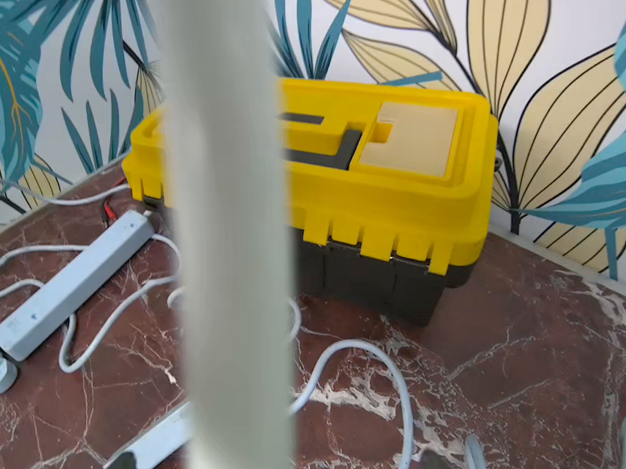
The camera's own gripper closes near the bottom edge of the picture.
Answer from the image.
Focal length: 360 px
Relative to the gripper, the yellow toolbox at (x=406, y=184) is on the right.
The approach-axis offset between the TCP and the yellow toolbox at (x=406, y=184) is 21 centimeters.
